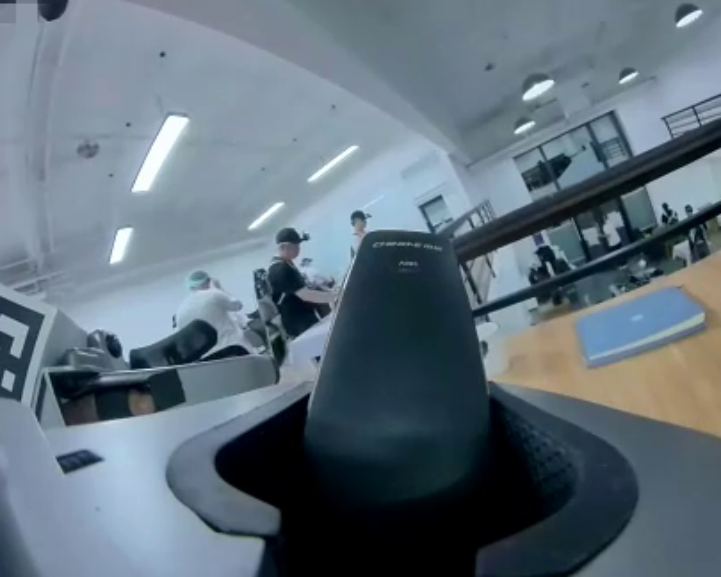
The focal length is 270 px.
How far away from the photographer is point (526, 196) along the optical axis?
486.7 cm

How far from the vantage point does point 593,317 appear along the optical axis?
0.413 meters

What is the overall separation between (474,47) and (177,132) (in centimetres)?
354.8

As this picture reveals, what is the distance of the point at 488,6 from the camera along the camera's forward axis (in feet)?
5.873

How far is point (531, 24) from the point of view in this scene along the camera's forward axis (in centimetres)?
204.9

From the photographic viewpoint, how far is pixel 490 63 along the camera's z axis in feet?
9.086

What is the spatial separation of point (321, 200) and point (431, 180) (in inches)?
89.14

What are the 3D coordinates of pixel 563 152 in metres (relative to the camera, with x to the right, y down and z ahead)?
(4.231, -2.818, 4.200)

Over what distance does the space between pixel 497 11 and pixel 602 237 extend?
4.681 meters

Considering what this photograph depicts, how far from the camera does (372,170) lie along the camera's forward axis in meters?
4.710

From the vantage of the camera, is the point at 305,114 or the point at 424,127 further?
the point at 305,114

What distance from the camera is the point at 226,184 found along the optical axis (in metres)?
4.383

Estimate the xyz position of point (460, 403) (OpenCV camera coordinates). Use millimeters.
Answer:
(34, 41, 88)

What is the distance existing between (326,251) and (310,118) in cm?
254.1

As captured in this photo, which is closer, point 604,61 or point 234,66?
point 234,66

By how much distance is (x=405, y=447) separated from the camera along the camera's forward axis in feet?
0.269
